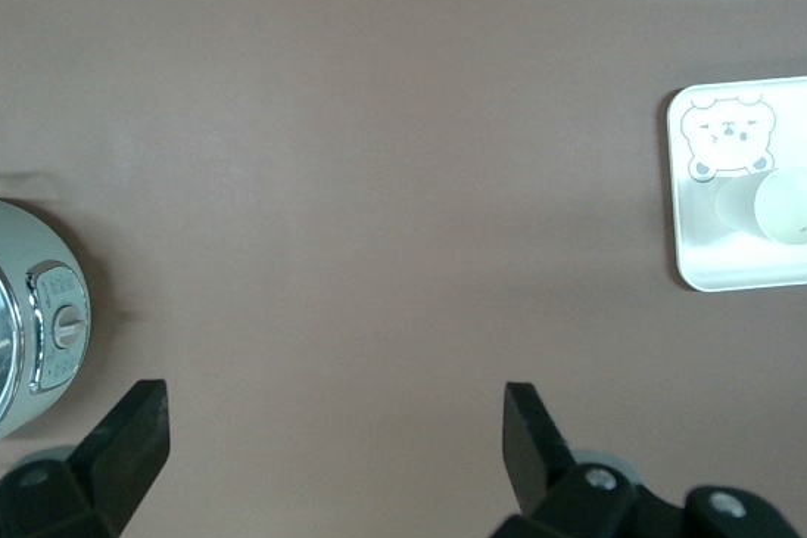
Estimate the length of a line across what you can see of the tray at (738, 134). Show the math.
Real size ≈ 22.1 cm
Edges: (750, 82), (766, 286)
Size in the image = √((766 - 750)² + (286 - 82)²) = 205 px
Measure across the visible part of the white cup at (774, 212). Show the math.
Real size ≈ 6.5 cm
Edges: (774, 170), (774, 240)
Size in the image = 240 - 170 = 70 px
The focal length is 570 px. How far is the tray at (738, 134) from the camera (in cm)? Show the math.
Depth = focal length × real size / size in the image = 570 × 22.1 / 205 = 61.4 cm
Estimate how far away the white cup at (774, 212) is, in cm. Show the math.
Depth = focal length × real size / size in the image = 570 × 6.5 / 70 = 52.9 cm
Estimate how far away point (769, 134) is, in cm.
61.0
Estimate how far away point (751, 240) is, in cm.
61.1
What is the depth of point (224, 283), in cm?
62.1
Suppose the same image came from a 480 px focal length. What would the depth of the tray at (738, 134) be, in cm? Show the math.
Depth = focal length × real size / size in the image = 480 × 22.1 / 205 = 51.7 cm
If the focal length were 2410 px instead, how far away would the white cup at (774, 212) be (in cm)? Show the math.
Depth = focal length × real size / size in the image = 2410 × 6.5 / 70 = 223.8 cm
